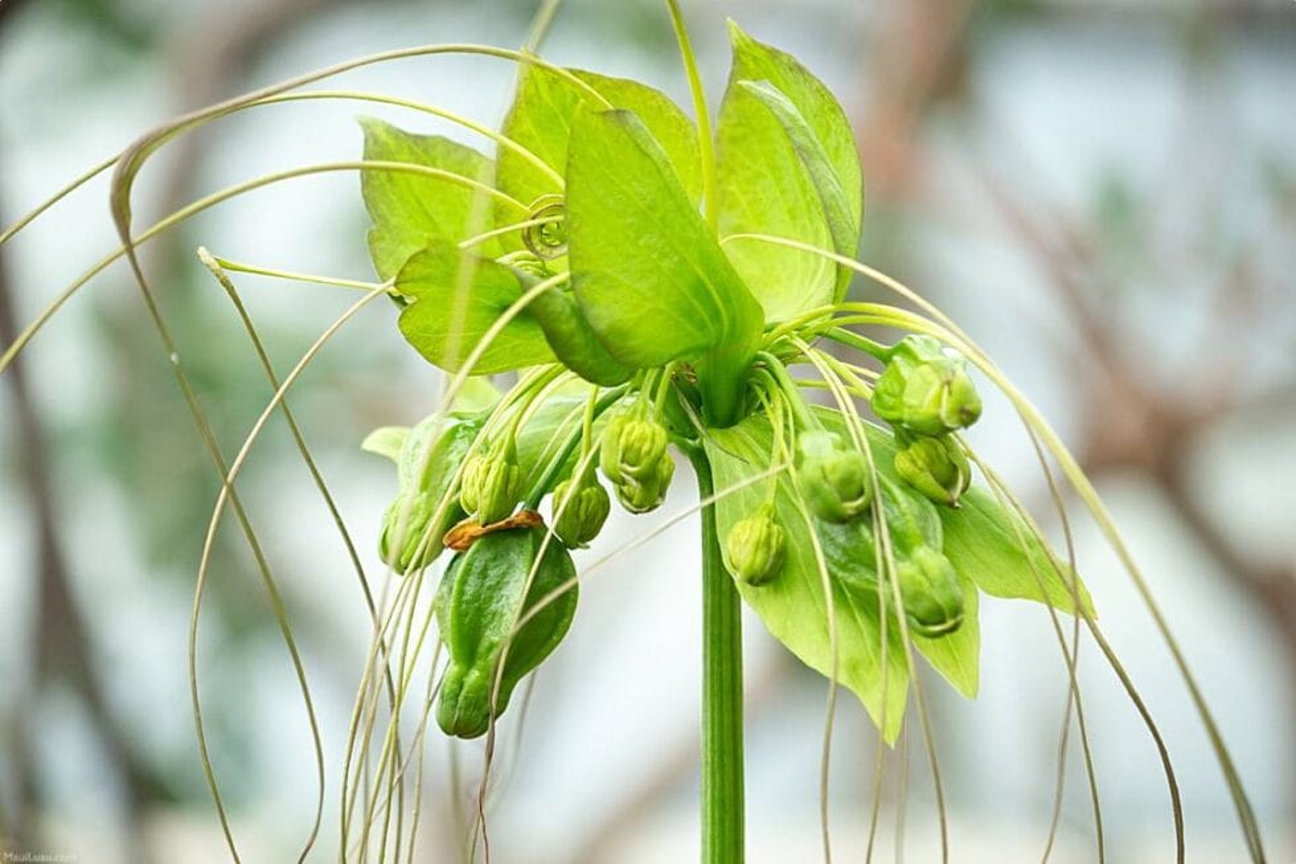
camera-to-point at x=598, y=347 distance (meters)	0.404
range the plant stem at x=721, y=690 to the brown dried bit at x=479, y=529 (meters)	0.062
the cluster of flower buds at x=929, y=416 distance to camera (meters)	0.405
